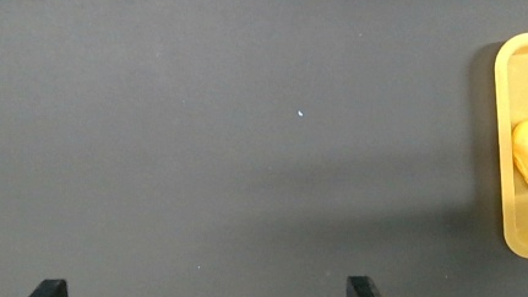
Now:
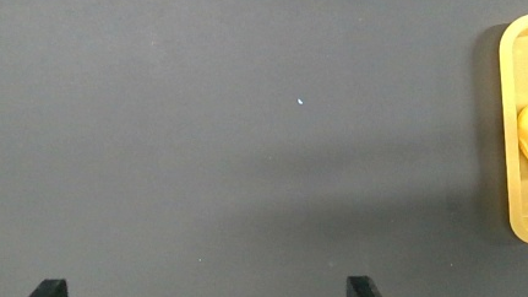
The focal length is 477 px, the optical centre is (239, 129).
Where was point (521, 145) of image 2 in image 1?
[515, 160]
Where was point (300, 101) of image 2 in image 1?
[301, 113]
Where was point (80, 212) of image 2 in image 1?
[82, 218]
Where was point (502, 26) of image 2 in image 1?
[498, 44]
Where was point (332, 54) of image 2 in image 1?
[332, 68]
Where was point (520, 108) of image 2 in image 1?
[514, 124]
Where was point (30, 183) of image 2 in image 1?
[34, 188]
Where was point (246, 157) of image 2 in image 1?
[247, 167]
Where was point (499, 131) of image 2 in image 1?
[494, 147]
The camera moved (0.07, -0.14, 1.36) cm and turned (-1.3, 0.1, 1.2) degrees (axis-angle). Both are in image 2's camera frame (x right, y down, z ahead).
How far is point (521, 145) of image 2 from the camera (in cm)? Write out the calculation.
Match in image 1: (515, 160)
Lens distortion: small
Without the rotation = (515, 160) rotated by (1.3, -0.1, -1.2) degrees = (514, 143)
Shift in x = 514 - 521 = -7 px, too small to triangulate
Estimated depth ≈ 53.8 cm
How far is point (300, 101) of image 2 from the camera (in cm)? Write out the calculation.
Match in image 1: (301, 113)
Lens distortion: small
Without the rotation = (301, 113) rotated by (1.3, -0.1, -1.2) degrees = (300, 101)
Shift in x = 300 - 300 = 0 px, too small to triangulate
Estimated depth ≈ 55.4 cm
